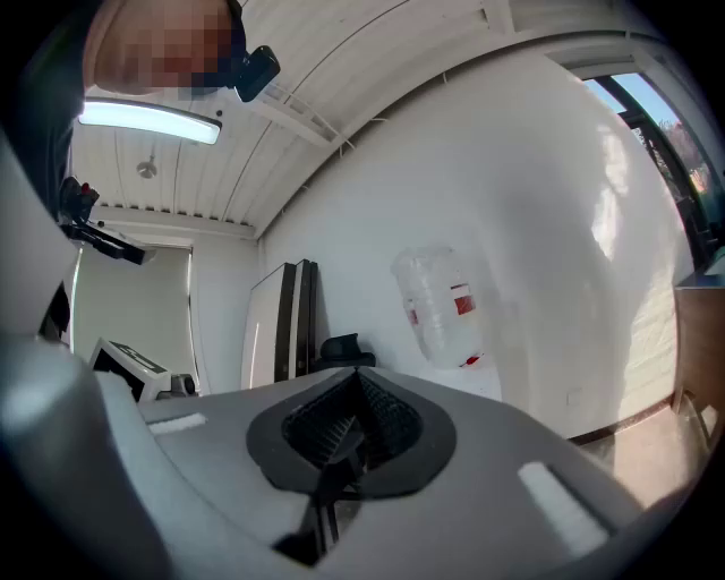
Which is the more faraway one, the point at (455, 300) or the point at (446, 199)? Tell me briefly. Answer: The point at (446, 199) is more distant.
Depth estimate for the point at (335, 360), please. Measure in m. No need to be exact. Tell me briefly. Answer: The camera is 1.1 m from the point at (335, 360).
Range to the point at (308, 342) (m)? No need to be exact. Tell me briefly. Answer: It's roughly 1.2 m from the lens.
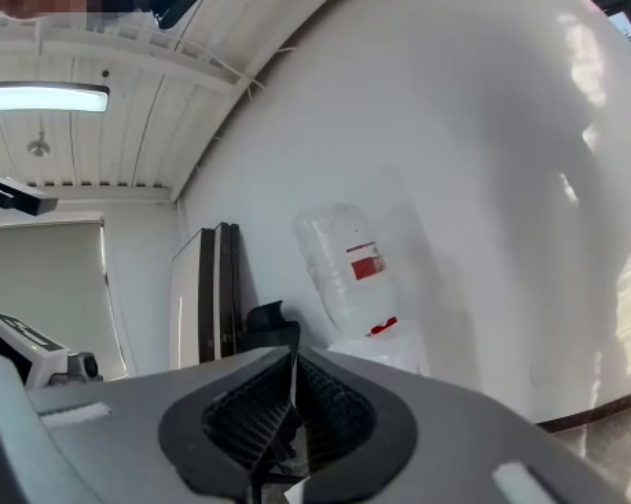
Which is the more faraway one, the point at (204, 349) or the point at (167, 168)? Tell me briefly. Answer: The point at (167, 168) is more distant.
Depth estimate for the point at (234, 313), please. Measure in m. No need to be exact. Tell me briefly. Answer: The camera is 1.3 m from the point at (234, 313).
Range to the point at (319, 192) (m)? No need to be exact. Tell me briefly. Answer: It's roughly 1.1 m from the lens.
